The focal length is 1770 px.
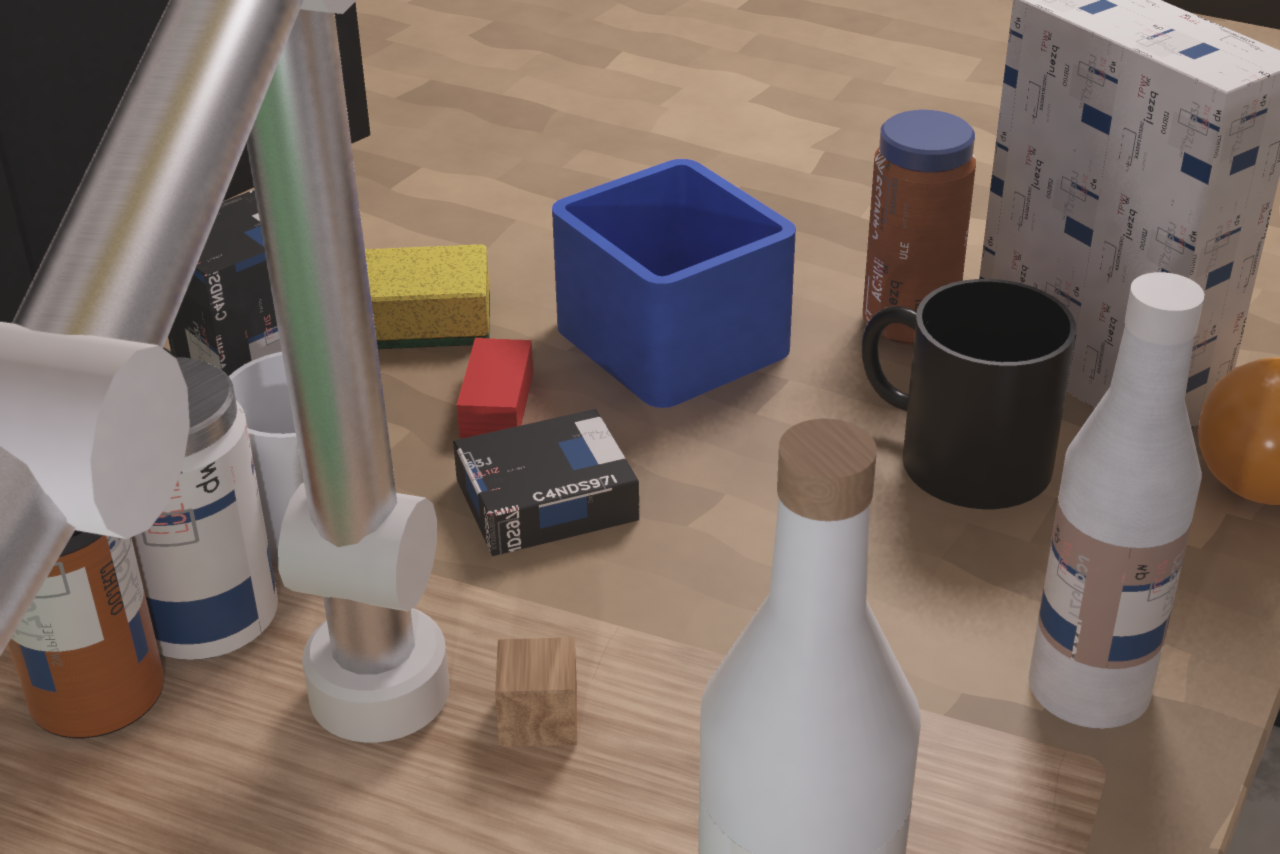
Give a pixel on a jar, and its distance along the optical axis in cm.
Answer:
[918,212], 105.9 cm

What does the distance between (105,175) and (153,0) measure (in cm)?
53.5

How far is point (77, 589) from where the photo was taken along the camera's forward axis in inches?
31.51

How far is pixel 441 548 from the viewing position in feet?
3.18

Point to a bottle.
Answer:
(1122, 520)

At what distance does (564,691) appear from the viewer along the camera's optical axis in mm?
828

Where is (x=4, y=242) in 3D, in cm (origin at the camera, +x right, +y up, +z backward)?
(-35.1, 10.2, -97.6)

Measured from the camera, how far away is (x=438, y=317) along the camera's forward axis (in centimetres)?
111.2

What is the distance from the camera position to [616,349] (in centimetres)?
108.1

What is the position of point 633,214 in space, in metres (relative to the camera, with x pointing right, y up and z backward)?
(-0.004, 0.136, -1.131)

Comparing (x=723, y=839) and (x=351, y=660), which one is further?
(x=351, y=660)

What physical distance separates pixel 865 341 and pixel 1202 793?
1.066ft

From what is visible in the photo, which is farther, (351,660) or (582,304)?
(582,304)

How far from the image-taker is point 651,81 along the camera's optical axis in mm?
1431

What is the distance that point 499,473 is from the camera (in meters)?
0.97

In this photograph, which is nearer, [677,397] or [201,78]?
[201,78]

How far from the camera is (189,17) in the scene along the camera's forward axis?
57.3 centimetres

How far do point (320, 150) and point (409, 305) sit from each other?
433 millimetres

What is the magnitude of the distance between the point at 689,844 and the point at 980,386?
300 millimetres
